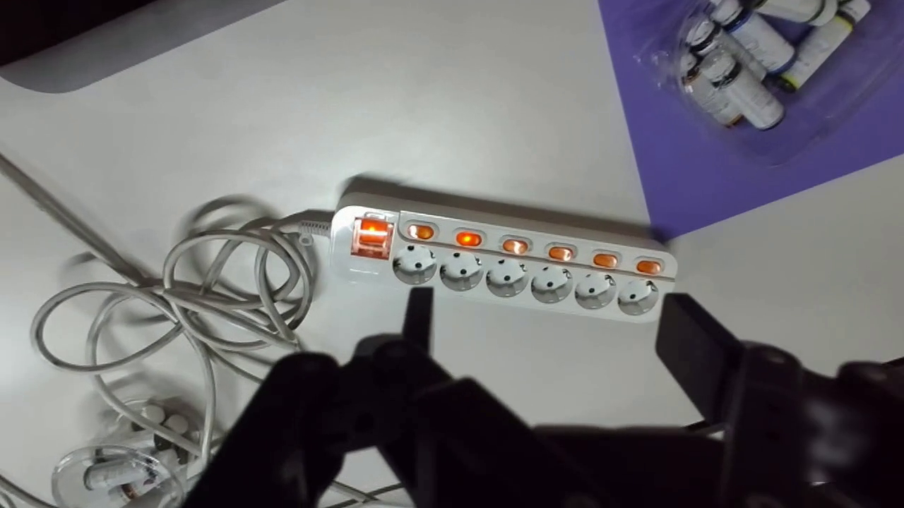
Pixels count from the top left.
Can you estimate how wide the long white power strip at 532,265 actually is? Approximately 3.1 in.
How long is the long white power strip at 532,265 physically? Approximately 12.4 in.
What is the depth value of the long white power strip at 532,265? Approximately 18.2 in.
